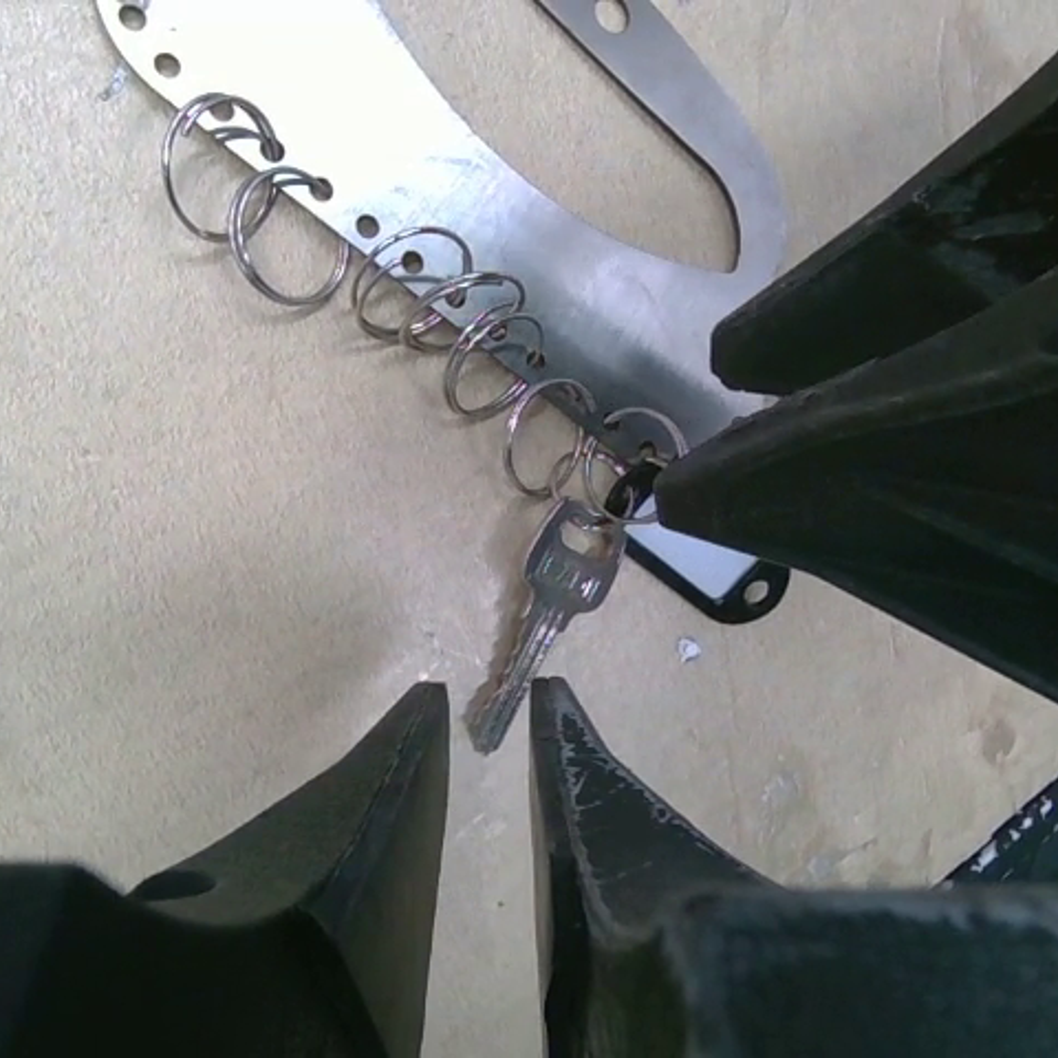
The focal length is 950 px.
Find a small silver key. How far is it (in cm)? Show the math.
Position in the image: (569, 574)
Endpoints: (480, 749), (596, 517)
Size in pixels = sqrt((596 - 480)^2 + (749 - 517)^2) = 259 px
Actual size: about 5.2 cm
Depth = focal length * actual size / size in pixels = 950 * 5.2 / 259 = 19.1 cm
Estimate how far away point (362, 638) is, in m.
0.18
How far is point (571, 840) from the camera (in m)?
0.09
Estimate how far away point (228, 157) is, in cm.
16.1
